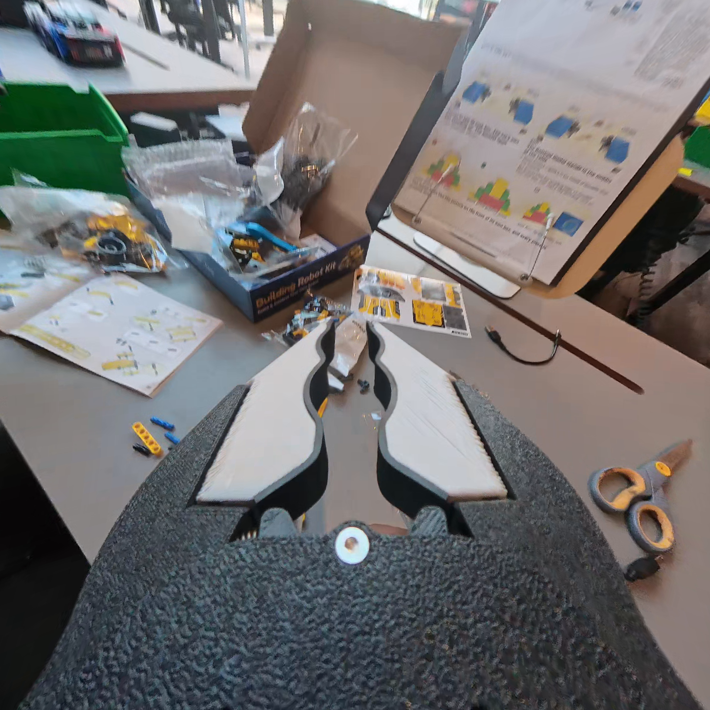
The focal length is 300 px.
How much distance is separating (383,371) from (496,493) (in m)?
0.049

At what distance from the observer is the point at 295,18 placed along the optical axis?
48.5cm

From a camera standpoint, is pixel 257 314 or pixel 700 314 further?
pixel 700 314

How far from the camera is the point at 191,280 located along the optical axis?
1.401 feet

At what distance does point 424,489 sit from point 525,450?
0.094 ft

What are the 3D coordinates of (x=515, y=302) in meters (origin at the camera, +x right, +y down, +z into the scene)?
(0.289, -0.094, 0.537)

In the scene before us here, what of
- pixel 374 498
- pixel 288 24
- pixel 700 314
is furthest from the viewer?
pixel 700 314

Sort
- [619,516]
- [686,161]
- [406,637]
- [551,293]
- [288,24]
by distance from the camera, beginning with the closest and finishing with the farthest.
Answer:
[406,637] < [619,516] < [551,293] < [288,24] < [686,161]

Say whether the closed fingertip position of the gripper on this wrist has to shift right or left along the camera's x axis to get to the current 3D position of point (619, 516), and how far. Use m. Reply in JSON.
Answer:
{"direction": "right", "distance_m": 0.290}

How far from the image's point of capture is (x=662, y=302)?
1.568 m

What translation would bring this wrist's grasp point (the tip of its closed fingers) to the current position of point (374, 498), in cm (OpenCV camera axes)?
(2.0, 15.6, 14.2)

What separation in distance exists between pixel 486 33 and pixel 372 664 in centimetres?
65.8

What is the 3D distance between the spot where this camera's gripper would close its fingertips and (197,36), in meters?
4.214

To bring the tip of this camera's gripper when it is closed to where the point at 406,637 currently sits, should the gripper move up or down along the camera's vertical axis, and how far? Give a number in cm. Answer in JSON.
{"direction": "down", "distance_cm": 5.4}

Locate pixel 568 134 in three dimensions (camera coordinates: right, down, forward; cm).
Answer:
(29.3, -30.2, 40.8)

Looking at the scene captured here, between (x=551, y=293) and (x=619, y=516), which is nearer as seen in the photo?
(x=619, y=516)

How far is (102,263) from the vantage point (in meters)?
0.390

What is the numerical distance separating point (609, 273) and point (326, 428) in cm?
197.4

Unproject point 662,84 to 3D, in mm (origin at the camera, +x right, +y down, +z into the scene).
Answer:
(380, -335, 369)

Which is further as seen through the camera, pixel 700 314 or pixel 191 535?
pixel 700 314

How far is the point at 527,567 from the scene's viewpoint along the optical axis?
49mm

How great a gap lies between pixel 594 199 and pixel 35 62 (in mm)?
1099

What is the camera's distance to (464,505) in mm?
62

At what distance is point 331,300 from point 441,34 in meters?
0.354

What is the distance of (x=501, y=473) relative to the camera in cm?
6.8

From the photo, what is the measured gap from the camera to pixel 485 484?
6.6 centimetres

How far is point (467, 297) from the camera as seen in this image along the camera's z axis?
1.709 ft
